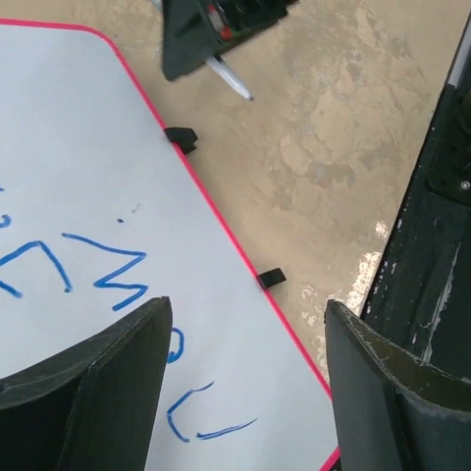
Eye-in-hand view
TCP to the marker at 214,61 along tool axis: 7.7 inches.
left or right from the fingertips to the marker at 214,61: Left.
the whiteboard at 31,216 left-right offset from the jaws: Left by 5.5 inches.
